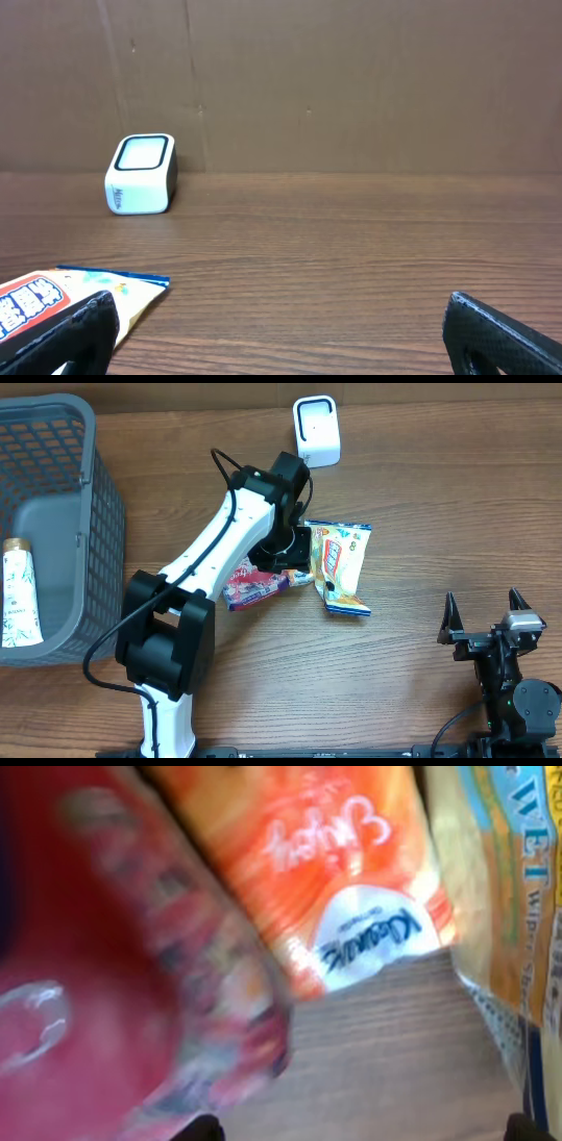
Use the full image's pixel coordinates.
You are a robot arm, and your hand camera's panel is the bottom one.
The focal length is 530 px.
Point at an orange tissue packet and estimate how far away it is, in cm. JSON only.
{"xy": [302, 842], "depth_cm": 11.9}
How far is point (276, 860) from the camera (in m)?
0.119
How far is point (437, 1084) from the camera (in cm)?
21.1
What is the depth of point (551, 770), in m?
0.100
